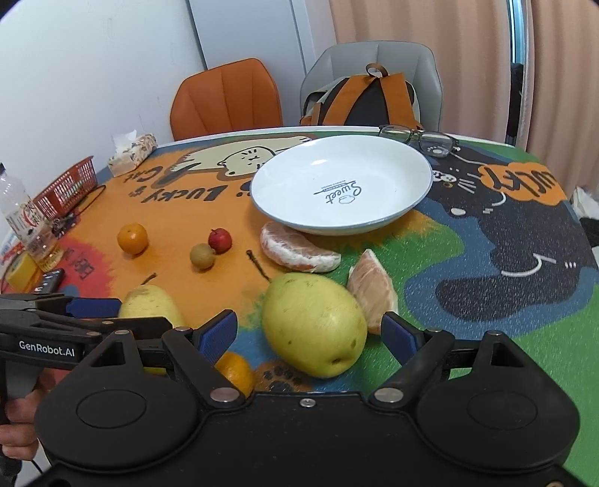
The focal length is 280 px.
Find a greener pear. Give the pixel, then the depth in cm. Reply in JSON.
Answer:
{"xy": [314, 321], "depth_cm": 15.3}

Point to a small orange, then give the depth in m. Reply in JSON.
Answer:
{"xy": [234, 370], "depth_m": 0.161}

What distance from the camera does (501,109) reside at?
1.102 metres

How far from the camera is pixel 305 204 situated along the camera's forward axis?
1.052 ft

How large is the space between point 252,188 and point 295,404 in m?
0.271

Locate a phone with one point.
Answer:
(49, 280)

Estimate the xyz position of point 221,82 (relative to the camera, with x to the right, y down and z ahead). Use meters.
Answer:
(-0.370, -0.704, 1.009)

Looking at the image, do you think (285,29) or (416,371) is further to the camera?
(285,29)

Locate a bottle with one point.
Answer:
(26, 225)

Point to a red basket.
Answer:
(67, 191)

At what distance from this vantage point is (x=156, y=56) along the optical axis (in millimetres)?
830

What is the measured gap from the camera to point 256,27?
2.888 ft

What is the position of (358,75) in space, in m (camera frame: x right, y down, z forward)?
(0.164, -0.548, 0.761)

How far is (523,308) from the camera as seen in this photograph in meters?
0.179

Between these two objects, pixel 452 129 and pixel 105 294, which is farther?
pixel 452 129

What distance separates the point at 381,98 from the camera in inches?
26.14

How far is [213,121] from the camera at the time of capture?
1066mm

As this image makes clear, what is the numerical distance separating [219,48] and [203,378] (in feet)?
4.446

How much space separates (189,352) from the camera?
74mm

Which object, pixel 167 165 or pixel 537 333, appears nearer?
pixel 537 333

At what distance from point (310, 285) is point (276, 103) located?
3.313 ft

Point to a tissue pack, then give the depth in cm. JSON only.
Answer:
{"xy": [133, 153], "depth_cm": 58.0}

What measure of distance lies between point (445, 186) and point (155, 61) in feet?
3.852
